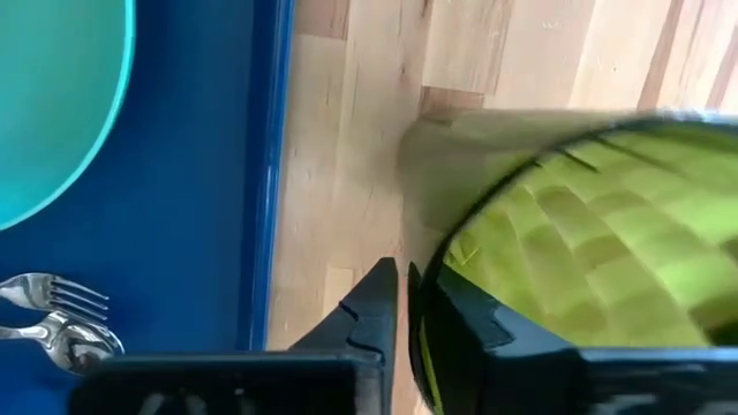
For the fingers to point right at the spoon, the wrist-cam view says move down.
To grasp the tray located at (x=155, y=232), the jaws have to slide left.
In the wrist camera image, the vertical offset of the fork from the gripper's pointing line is seven centimetres down.
